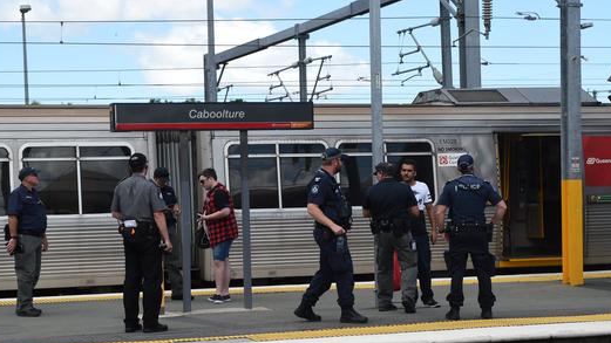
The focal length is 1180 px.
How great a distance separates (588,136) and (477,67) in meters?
5.76

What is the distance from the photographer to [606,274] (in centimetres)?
1664

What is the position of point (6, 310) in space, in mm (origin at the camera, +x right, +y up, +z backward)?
(-3386, -1580, -13355)

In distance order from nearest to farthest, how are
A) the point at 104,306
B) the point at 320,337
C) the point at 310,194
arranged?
the point at 320,337 → the point at 310,194 → the point at 104,306

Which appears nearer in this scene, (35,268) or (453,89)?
(35,268)

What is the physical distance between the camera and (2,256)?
16262mm

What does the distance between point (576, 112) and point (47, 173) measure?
23.8 ft

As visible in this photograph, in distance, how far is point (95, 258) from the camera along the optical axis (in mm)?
16653

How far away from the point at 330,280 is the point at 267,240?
5989 millimetres

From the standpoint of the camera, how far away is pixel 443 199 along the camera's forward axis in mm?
11678

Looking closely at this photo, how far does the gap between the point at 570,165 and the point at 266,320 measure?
5.35 meters

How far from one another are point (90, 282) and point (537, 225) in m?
7.59

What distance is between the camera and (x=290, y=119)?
1266 centimetres

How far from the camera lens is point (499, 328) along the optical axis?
9725 millimetres

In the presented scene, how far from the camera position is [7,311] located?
13238 mm

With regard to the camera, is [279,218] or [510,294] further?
[279,218]

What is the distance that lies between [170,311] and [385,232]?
2.63m

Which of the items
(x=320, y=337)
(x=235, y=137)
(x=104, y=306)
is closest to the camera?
(x=320, y=337)

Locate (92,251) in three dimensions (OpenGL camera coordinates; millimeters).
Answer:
(-3010, -1125, -16635)

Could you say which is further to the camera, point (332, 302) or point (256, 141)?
point (256, 141)

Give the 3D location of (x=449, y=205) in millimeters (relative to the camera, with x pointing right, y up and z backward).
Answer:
(1424, -336, -11688)

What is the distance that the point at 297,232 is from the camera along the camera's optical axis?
17544 mm

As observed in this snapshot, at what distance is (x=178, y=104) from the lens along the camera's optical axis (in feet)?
39.6
